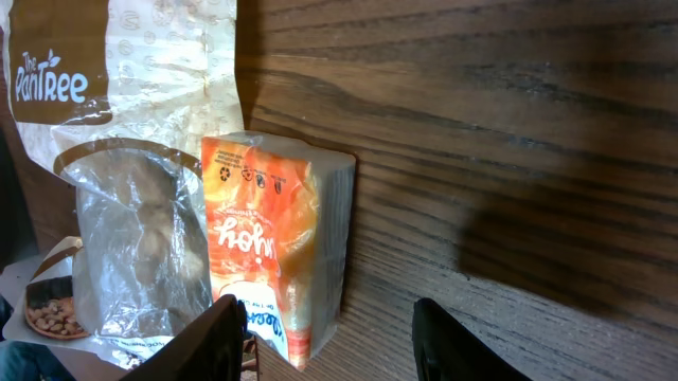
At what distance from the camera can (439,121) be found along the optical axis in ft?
0.317

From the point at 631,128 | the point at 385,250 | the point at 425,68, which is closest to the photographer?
the point at 631,128

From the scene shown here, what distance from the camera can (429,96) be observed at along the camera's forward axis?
9.6 cm

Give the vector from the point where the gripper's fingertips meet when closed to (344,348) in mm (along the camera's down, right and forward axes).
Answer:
(32, 4, 49)

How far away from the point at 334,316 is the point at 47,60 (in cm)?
14.2

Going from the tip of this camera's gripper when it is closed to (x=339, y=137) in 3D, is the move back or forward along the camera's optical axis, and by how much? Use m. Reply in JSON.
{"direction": "forward", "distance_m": 0.021}

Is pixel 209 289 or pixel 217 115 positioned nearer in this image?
pixel 217 115

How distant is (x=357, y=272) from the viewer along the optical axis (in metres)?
0.128

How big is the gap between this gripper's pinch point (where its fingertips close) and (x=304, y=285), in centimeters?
1.6

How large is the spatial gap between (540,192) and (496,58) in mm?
35

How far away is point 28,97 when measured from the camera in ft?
0.437

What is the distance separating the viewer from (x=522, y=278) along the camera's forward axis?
9.5 cm

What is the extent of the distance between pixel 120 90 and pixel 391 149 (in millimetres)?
93

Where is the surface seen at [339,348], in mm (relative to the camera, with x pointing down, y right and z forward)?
(68, 1, 145)

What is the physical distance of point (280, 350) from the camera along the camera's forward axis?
119 mm

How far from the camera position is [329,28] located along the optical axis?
0.352 feet

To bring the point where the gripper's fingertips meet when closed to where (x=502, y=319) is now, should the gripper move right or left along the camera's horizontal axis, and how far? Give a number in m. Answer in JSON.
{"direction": "right", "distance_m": 0.050}

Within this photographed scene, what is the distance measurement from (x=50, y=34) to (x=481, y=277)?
6.63 inches

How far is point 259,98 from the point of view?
131mm

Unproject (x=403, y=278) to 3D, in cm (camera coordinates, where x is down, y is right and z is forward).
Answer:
(3.1, 2.3, 11.8)

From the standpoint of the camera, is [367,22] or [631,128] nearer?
[631,128]

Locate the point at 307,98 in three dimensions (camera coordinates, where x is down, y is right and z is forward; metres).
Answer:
(-0.031, -0.010, 0.119)

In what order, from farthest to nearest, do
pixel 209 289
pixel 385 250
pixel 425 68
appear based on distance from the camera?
pixel 209 289 → pixel 385 250 → pixel 425 68

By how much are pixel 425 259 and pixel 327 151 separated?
0.155 feet

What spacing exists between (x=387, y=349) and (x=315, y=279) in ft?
0.154

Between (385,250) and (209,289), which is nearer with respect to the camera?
(385,250)

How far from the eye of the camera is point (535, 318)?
0.316 ft
